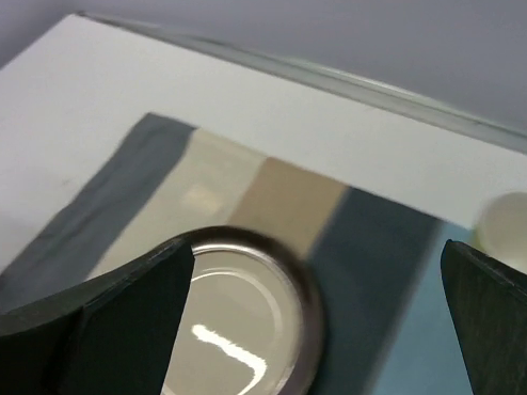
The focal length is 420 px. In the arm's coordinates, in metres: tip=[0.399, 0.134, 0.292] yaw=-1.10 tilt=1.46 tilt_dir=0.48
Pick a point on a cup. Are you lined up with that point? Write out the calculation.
Cup: pixel (525, 231)
Where the gripper would land if lowered vertically: (340, 388)
Gap right in the image ≈ 0.166 m
Gap up in the image ≈ 0.111 m
Image right, in the arm's axes = (cos(yaw), sin(yaw)) = (cos(-1.10), sin(-1.10)) = (0.454, -0.891)
Image up, in the arm's axes = (-sin(yaw), cos(yaw)) = (0.891, 0.454)
Move = gap right × image right + gap up × image up = 0.166 × (0.454, -0.891) + 0.111 × (0.891, 0.454) = (0.174, -0.098) m
New position = tip + move = (0.399, 0.134) + (0.174, -0.098) = (0.573, 0.036) m
Distance to move = √(0.174² + (-0.098)²) = 0.200 m
Lined up (within 0.02 m)? 0.200 ≥ 0.02, so no
